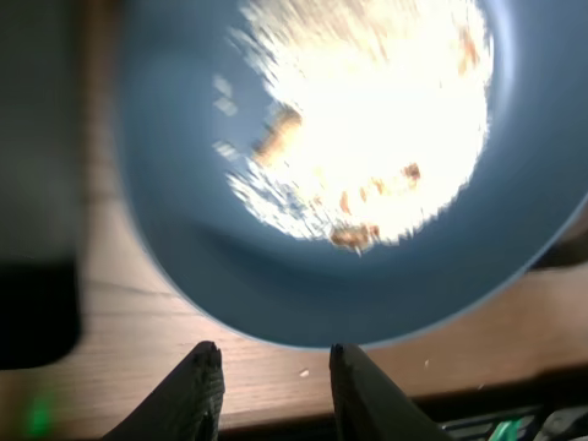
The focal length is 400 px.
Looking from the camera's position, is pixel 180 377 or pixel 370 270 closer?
pixel 180 377

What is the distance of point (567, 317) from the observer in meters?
0.321

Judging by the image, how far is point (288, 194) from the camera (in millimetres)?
194

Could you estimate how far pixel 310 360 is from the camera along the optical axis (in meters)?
0.268

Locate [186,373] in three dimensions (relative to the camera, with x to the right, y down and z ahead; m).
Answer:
(-0.020, 0.029, 0.074)

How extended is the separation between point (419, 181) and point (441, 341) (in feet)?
0.477

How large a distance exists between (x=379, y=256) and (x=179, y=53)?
0.469 ft

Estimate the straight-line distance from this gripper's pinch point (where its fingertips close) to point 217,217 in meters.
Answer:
0.105

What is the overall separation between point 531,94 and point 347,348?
173 millimetres

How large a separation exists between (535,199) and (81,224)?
22.0 cm

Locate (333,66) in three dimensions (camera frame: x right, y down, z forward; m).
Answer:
(0.016, -0.065, 0.168)

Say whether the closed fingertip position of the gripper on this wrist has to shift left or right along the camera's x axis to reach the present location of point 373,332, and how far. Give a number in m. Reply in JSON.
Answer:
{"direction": "right", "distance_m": 0.044}

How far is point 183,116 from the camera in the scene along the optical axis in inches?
6.47

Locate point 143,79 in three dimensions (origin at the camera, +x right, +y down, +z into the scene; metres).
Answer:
(-0.059, -0.055, 0.152)

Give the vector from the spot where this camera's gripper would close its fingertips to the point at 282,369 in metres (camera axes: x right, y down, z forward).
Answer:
(-0.002, 0.065, 0.170)

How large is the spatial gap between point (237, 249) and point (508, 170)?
0.145 m

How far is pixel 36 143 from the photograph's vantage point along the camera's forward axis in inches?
6.15

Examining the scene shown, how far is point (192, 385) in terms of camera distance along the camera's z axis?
6.9 cm

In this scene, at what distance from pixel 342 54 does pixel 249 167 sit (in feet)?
0.206

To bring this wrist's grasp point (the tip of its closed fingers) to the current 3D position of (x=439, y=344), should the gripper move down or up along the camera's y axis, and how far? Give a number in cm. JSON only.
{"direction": "down", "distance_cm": 5.7}

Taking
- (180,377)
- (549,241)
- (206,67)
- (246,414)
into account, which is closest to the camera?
(180,377)

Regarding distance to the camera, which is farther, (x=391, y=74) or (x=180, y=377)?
(x=391, y=74)

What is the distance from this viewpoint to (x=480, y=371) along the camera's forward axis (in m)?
0.326

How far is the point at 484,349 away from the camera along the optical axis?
31.2 cm

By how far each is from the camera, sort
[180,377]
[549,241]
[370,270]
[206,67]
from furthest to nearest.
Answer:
[370,270] → [549,241] → [206,67] → [180,377]

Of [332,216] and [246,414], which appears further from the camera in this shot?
[246,414]

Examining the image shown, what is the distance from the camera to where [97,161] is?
0.547ft
